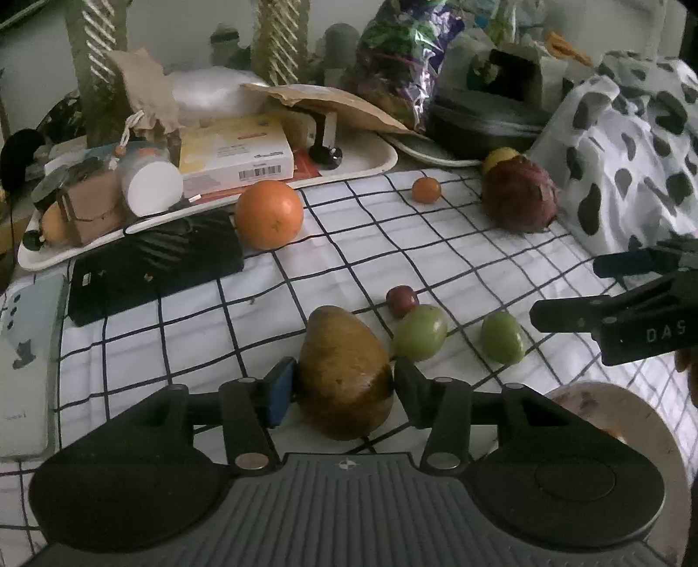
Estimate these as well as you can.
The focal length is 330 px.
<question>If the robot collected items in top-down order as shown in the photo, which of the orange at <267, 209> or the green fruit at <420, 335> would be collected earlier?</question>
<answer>The orange.</answer>
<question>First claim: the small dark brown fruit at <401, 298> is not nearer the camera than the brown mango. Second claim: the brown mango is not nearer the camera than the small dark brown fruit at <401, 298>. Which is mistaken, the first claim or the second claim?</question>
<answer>The second claim.</answer>
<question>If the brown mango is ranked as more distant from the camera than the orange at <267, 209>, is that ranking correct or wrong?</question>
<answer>Wrong.</answer>
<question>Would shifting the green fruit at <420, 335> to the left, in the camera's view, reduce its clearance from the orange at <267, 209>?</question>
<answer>Yes.</answer>
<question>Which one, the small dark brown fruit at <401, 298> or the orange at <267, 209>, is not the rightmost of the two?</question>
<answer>The orange.</answer>
